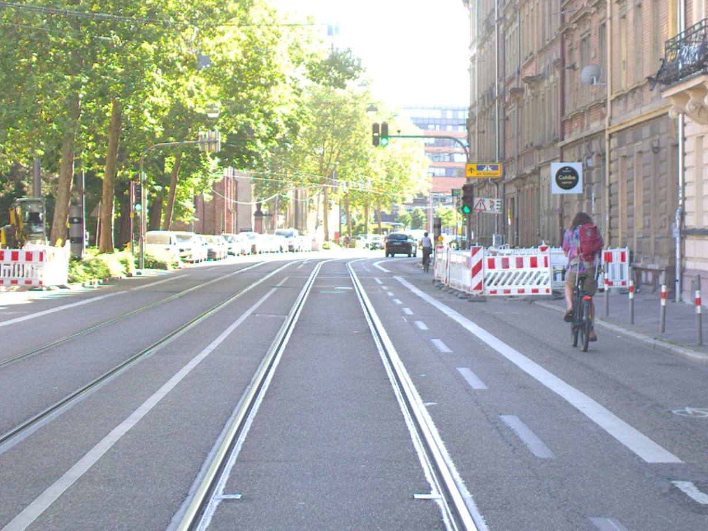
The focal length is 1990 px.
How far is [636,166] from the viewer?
51558mm

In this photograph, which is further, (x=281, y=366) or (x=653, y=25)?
(x=653, y=25)

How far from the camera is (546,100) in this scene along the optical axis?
252ft

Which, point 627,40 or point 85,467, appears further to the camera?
point 627,40

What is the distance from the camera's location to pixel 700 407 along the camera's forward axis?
59.7ft

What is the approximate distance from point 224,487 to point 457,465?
6.79 feet

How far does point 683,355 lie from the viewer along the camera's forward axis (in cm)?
2583

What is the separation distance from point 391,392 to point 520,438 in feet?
14.6

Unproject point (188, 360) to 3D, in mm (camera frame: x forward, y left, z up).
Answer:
(23253, 1930, -1106)

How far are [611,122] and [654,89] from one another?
8441mm

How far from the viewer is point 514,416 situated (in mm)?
16716

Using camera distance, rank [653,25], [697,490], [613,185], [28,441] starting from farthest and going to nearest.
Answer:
[613,185]
[653,25]
[28,441]
[697,490]

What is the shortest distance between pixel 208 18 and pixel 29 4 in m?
8.23

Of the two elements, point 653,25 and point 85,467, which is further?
point 653,25

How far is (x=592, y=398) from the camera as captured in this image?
18546 millimetres

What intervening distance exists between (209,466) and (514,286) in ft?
108

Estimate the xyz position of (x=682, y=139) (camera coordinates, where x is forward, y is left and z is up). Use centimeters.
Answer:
(4420, -730, 278)

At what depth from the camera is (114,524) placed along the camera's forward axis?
10.4m

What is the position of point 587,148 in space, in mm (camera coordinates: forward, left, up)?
(61740, -7254, 3606)

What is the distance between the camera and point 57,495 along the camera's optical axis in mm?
11369

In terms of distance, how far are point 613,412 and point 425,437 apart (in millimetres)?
2869

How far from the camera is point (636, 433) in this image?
15.6 meters

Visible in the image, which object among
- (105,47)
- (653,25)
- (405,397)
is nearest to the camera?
(405,397)
